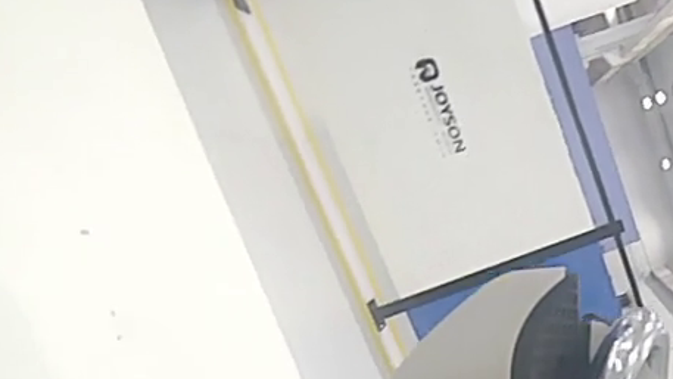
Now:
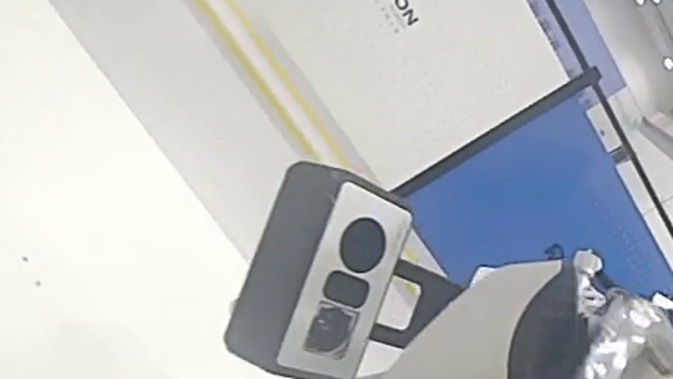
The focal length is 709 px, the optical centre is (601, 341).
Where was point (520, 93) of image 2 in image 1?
[548, 230]
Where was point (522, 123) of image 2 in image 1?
[542, 258]
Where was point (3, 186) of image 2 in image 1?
[111, 245]
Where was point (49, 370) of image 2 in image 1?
out of view
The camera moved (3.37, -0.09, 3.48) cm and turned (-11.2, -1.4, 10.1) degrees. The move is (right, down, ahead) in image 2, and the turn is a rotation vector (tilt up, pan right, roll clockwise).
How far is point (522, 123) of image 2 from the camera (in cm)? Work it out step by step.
Match in image 1: (542, 258)
Lens distortion: small
With the camera's turn undone = (542, 258) rotated by (11.2, 1.4, -10.1) degrees = (531, 124)
Disparity in x = 531 - 522 = 9 px, too small to triangulate
Depth by eye ≈ 306.3 cm
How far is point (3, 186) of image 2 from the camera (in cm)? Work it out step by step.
Match in image 1: (111, 245)
Lens distortion: too large to triangulate
Depth by eye ≈ 39.0 cm
